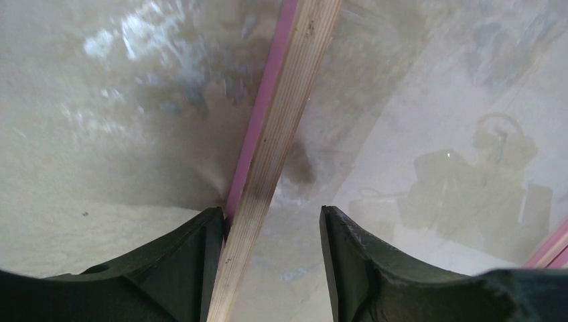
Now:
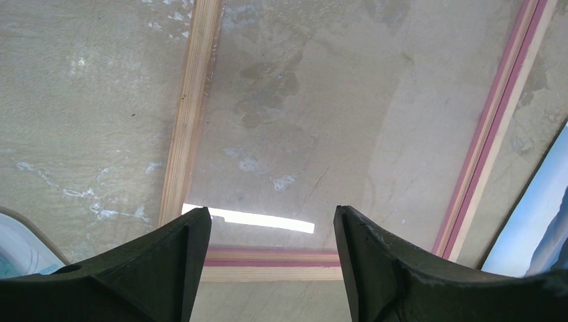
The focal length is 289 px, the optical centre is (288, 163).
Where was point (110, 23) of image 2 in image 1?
[32, 90]
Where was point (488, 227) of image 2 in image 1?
hidden
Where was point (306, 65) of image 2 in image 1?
[352, 145]
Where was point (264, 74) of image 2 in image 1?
[287, 159]
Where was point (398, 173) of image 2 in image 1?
[437, 257]
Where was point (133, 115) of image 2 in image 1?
[86, 213]
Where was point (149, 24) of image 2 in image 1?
[103, 91]
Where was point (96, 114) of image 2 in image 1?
[27, 214]
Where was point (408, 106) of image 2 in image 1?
[477, 190]
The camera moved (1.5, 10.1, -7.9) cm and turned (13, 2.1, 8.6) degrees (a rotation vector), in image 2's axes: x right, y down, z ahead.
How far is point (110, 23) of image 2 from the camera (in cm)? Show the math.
Match in image 1: (32, 90)
Lens distortion: small
With the camera's turn undone = (32, 90) rotated by (-13, -2.1, -8.6) degrees = (14, 196)
Shift in y = 196 - 23 = 173 px
Pixels from centre = 196 - 163 = 33 px
Depth = (focal length * move down - pixels from centre * move ahead) / shift = (289 * 10.1 - 33 * (-7.9)) / 173 = (2918.9 - (-260.7)) / 173 = 3179.6 / 173 = 18.4 cm
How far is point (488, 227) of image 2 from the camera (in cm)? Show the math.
Match in image 1: hidden, so can't triangulate
Depth ≈ 38.1 cm
